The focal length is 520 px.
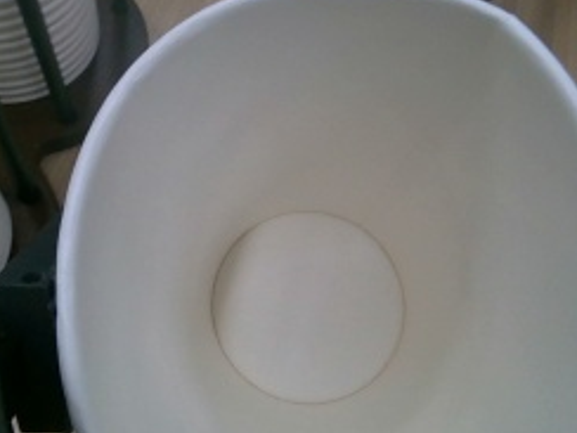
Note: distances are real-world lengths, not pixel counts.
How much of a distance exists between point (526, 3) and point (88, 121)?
26.7 cm

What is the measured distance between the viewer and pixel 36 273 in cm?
7.1

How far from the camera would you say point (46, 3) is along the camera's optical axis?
17.3cm

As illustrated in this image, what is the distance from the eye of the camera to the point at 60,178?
0.673ft

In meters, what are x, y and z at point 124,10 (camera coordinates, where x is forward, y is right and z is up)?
(0.233, -0.077, 0.096)

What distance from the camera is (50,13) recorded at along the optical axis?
0.178m

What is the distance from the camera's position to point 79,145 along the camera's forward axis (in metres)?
0.213

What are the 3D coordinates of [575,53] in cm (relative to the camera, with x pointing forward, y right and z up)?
(31.2, 16.7, 9.6)

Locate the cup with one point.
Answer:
(339, 110)

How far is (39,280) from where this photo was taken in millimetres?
70

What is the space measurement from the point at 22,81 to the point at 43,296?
157 millimetres

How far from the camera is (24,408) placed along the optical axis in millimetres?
72

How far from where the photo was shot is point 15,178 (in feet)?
0.566
